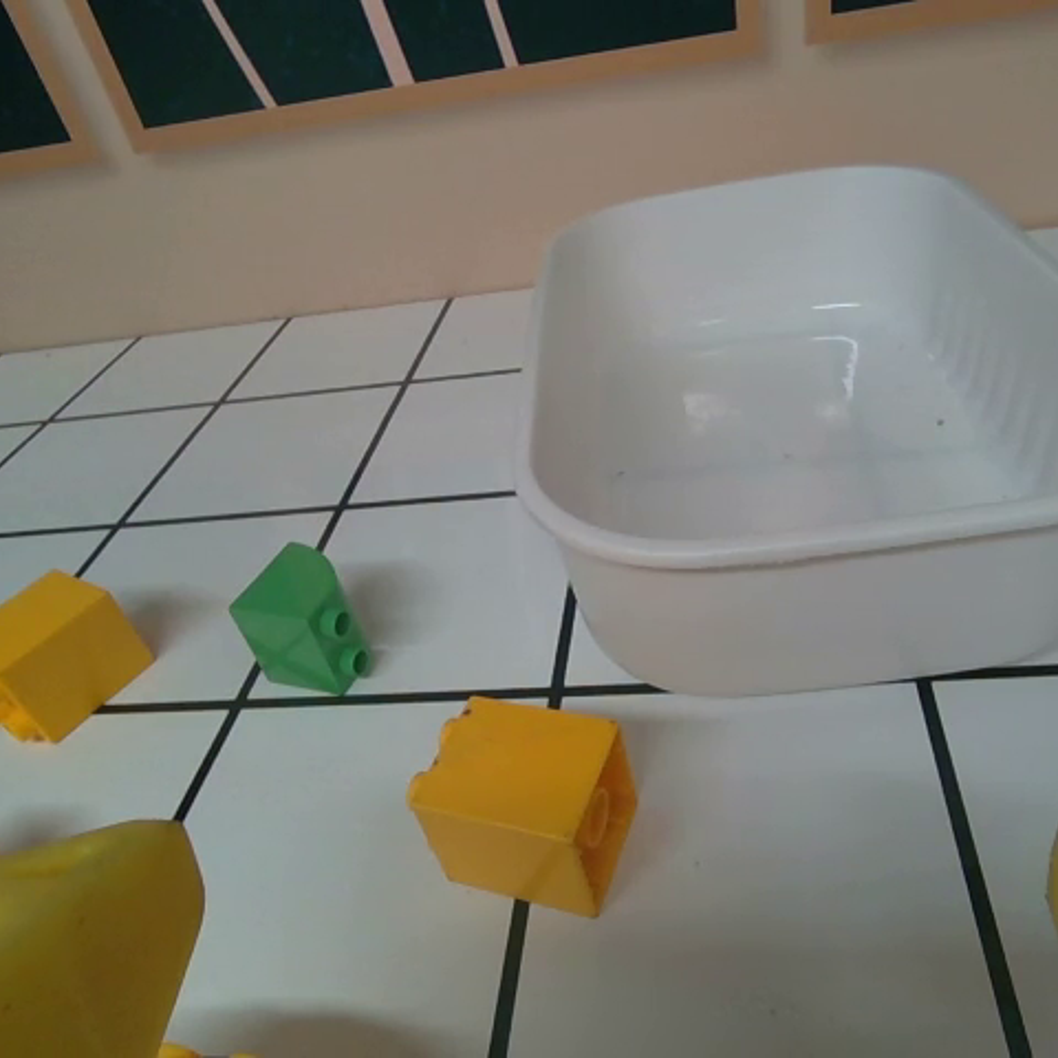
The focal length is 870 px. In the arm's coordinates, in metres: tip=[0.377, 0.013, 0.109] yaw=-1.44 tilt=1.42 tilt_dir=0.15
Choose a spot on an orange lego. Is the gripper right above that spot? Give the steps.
Orange lego: pixel (523, 805)
Where the gripper would land: below the image
Offset right in the image ~ -0.028 m
Offset up in the image ~ 0.061 m
Image right, in the arm's axes = (cos(yaw), sin(yaw)) = (cos(-1.44), sin(-1.44)) = (0.130, -0.991)
Image up, in the arm's axes = (-sin(yaw), cos(yaw)) = (0.991, 0.130)
Move = offset right * image right + offset up * image up = -0.028 * (0.130, -0.991) + 0.061 * (0.991, 0.130) = (0.057, 0.036) m
Target = tip + move = (0.377, 0.013) + (0.057, 0.036) = (0.434, 0.049) m
Distance to move = sqrt(0.057**2 + 0.036**2) = 0.067 m
Lined up (within 0.02 m)? 0.067 >= 0.02, so no
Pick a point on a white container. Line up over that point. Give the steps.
White container: pixel (843, 439)
Where the gripper would land: below the image
Offset right in the image ~ 0.077 m
Offset up in the image ~ 0.229 m
Image right, in the arm's axes = (cos(yaw), sin(yaw)) = (cos(-1.44), sin(-1.44)) = (0.130, -0.991)
Image up, in the arm's axes = (-sin(yaw), cos(yaw)) = (0.991, 0.130)
Move = offset right * image right + offset up * image up = 0.077 * (0.130, -0.991) + 0.229 * (0.991, 0.130) = (0.237, -0.047) m
Target = tip + move = (0.377, 0.013) + (0.237, -0.047) = (0.614, -0.034) m
Distance to move = sqrt(0.237**2 + (-0.047)**2) = 0.242 m
Lined up before the move (within 0.02 m)? 0.242 >= 0.02, so no
